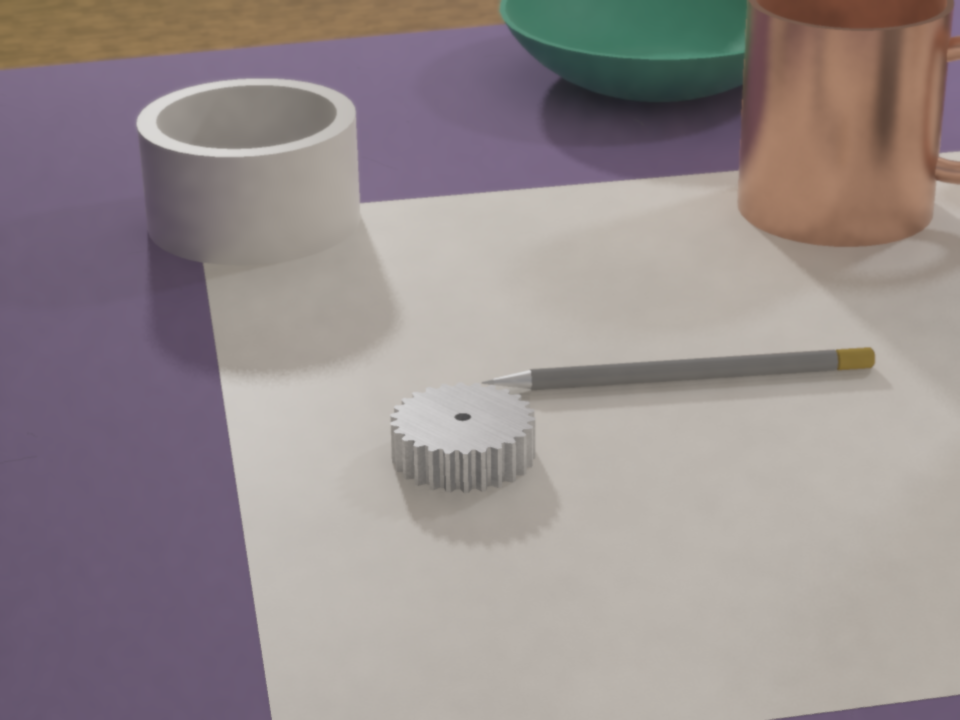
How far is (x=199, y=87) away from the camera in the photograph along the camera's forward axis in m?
0.865

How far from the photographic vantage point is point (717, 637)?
582mm

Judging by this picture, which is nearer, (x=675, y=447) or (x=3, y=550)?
(x=3, y=550)

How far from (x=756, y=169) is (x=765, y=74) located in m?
0.043

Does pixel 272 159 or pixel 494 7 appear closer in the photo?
pixel 272 159

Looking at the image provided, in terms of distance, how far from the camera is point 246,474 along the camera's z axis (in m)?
0.668

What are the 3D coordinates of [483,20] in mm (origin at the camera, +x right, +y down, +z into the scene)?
(6, -600, 3501)

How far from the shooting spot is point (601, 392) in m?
0.715

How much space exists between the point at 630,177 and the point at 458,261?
117 millimetres

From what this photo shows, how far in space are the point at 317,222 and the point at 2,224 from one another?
14.4 cm

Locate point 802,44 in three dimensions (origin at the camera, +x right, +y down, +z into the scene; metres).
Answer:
(0.129, -0.126, 0.790)

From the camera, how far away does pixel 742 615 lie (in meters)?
0.592

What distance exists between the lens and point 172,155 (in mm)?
802

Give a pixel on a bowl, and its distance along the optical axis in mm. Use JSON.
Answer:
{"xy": [635, 38], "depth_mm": 1047}

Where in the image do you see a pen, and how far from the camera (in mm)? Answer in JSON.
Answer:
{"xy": [689, 369], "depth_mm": 717}

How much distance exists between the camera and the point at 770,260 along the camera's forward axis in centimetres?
81.2

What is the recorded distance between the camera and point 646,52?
1.032 metres

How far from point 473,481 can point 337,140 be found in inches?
8.36

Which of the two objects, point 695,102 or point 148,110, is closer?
point 148,110
